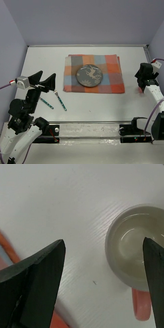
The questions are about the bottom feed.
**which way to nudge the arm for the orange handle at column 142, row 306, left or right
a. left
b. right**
b

